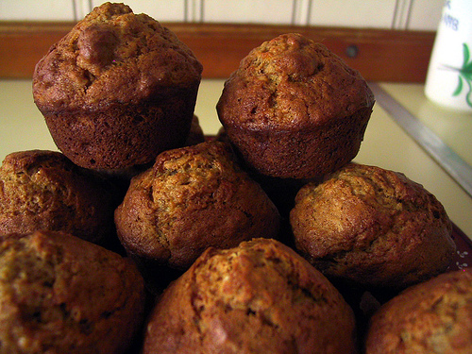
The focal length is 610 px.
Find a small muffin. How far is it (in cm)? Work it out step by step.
Pixel: (373, 227)
Edge pixels: (292, 210), (454, 246)
Span in pixels = √((454 - 292)² + (246 - 210)²) = 166 px
Real span ≈ 6.8 cm
Distance = focal length · real span / span in pixels = 610 · 6.8 / 166 = 25.0 cm
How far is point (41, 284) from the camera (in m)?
0.203
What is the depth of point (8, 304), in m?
0.195
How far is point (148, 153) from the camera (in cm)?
26.9
